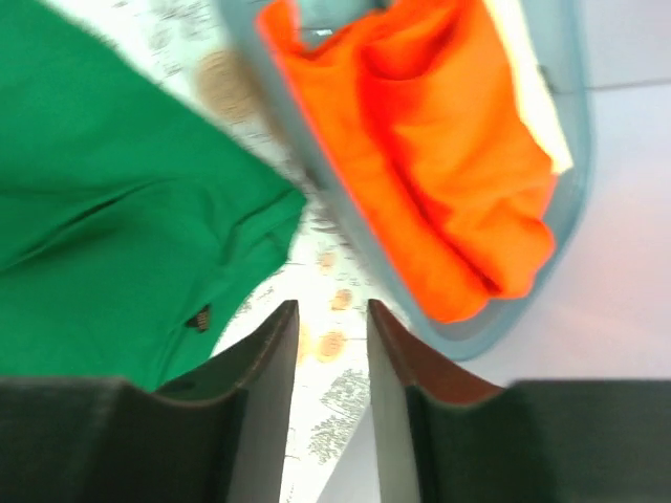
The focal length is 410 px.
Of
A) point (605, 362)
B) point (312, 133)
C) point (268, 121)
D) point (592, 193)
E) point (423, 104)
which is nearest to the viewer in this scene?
point (312, 133)

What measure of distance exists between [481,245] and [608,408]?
0.268 m

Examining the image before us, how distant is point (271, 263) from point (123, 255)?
8.9 cm

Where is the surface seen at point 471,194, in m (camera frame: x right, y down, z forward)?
(0.086, -0.039, 0.261)

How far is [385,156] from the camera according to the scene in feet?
0.817

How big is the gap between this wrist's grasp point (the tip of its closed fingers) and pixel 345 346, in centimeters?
20.2

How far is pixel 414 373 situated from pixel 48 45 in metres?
0.212

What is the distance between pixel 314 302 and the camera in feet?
1.026

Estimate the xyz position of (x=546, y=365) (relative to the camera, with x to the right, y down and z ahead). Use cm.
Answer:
(17.2, 8.9, 33.3)

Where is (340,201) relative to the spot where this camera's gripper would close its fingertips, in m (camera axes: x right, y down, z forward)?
(0.004, -0.048, 0.066)

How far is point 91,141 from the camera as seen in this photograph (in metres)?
0.200

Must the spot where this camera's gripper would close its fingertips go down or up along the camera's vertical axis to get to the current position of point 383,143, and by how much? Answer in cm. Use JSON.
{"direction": "up", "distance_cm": 8.6}

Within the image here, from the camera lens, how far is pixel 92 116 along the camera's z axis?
0.198m

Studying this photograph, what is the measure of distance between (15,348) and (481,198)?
10.75 inches

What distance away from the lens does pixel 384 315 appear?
0.123m

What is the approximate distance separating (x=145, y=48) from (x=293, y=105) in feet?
0.294

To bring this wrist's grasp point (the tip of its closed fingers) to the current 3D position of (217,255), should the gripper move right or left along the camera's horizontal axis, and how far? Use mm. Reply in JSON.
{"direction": "left", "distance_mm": 69}

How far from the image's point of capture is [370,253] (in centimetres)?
23.7

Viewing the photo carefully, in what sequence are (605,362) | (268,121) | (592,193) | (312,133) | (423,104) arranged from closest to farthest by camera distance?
(312,133), (423,104), (268,121), (605,362), (592,193)

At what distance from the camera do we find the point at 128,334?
0.229 m

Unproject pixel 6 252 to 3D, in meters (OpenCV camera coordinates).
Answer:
(-0.154, -0.002, 0.190)

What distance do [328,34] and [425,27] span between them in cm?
7.7

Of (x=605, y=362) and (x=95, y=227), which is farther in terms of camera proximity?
(x=605, y=362)

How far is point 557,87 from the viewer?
1.186ft

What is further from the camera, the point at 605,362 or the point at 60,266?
the point at 605,362

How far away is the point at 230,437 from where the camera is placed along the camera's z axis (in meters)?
0.054

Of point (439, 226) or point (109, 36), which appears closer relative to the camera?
point (109, 36)
